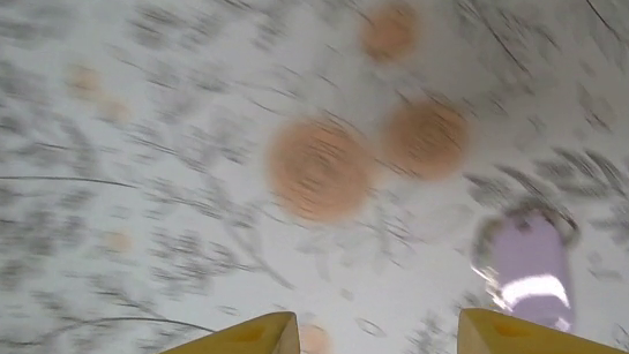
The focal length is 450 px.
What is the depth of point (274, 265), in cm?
17.3
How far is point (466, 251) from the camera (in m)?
0.157
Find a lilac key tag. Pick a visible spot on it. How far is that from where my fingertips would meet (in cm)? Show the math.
Where the fingertips would meet: at (378, 330), depth ≈ 9.3 cm
Lilac key tag: at (519, 256), depth ≈ 15.2 cm
Forward = object depth - fingertip depth = 15.2 - 9.3 = 5.9 cm
Right of the fingertips ≈ 4.9 cm
Down from the fingertips ≈ -0.2 cm
Total distance = sqrt(forward^2 + right^2 + down^2) = sqrt(5.9^2 + 4.9^2 + (-0.2)^2) = 7.7 cm
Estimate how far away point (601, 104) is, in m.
0.143
